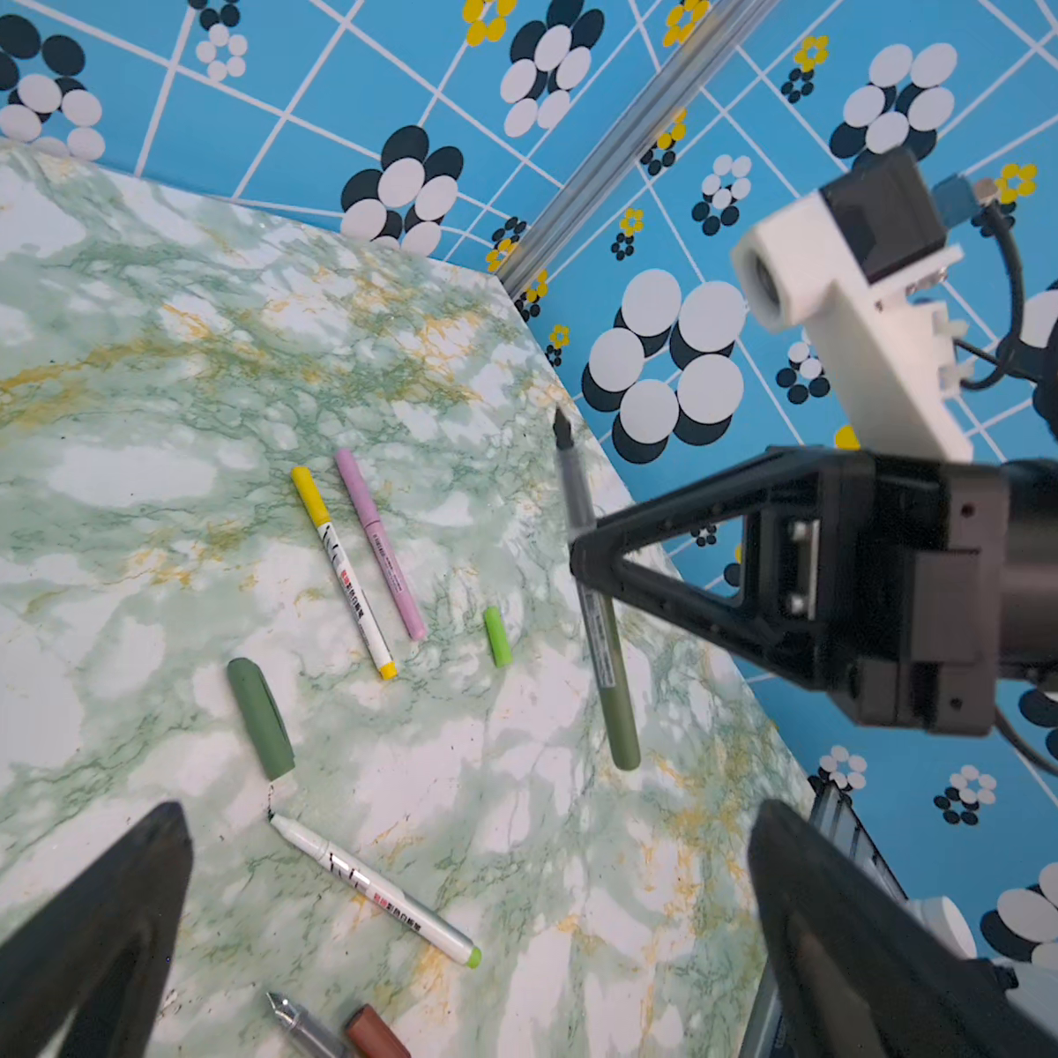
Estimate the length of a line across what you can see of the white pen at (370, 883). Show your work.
Actual size ~ 12.9 cm
Opposite edges: (272, 813), (479, 962)
Apparent size = sqrt((479 - 272)**2 + (962 - 813)**2) = 255 px
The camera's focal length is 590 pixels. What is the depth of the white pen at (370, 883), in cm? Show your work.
Depth = focal length * actual size / apparent size = 590 * 12.9 / 255 = 29.8 cm
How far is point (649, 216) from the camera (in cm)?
75.4
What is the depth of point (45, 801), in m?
0.23
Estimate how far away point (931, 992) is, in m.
0.06
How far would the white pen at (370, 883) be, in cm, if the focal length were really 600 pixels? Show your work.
Depth = focal length * actual size / apparent size = 600 * 12.9 / 255 = 30.4 cm
